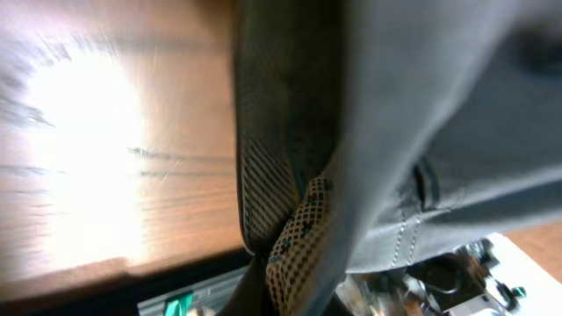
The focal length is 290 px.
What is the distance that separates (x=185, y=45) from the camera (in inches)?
5.20

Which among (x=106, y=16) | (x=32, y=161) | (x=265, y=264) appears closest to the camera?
(x=265, y=264)

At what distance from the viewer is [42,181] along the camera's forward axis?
138 mm

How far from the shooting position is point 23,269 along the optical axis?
6.53 inches

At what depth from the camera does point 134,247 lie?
20.7cm

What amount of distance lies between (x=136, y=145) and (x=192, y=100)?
0.127 ft

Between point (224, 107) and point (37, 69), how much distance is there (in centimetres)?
8.5

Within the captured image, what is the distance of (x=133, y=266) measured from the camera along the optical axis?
219mm

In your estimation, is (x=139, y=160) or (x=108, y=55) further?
(x=139, y=160)

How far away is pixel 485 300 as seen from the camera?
379 mm

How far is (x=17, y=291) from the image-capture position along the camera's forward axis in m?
0.174

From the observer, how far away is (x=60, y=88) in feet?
0.381

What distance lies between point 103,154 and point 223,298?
22.2cm

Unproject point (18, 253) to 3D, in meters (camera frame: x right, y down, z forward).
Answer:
(-0.147, 0.052, 0.157)

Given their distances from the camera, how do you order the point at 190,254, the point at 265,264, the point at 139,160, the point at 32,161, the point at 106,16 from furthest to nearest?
1. the point at 190,254
2. the point at 139,160
3. the point at 32,161
4. the point at 106,16
5. the point at 265,264

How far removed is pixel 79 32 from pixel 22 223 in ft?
0.352

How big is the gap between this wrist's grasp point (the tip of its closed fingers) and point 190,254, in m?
0.185

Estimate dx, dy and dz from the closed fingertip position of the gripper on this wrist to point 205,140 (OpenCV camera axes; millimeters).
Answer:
(-47, -45, 82)

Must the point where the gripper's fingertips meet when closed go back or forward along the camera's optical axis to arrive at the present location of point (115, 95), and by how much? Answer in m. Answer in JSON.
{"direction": "forward", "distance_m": 0.035}

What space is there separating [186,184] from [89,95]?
85 millimetres

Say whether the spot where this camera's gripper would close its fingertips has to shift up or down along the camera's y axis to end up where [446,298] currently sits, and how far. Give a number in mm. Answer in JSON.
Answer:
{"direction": "down", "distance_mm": 162}

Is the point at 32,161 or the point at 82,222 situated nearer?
the point at 32,161

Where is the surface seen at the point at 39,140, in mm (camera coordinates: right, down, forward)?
(-108, -8, 125)

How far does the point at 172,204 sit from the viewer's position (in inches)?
7.81

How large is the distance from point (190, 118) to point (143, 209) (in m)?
0.073

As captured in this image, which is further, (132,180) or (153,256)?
(153,256)

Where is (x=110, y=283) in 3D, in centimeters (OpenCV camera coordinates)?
(-13.4, 9.7, 21.9)
